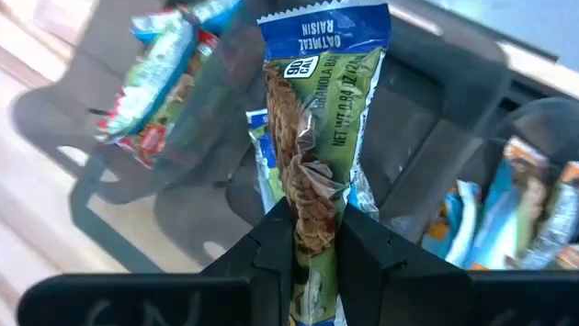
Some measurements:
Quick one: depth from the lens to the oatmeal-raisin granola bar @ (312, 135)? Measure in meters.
Somewhere near 0.082 m.
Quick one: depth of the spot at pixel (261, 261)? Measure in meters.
Somewhere near 0.062 m.
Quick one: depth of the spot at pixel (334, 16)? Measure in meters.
Somewhere near 0.087 m.
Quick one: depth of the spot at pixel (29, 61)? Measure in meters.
Somewhere near 0.335 m.
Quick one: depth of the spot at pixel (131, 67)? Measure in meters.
Somewhere near 0.301 m.
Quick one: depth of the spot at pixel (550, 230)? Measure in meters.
Somewhere near 0.182 m.
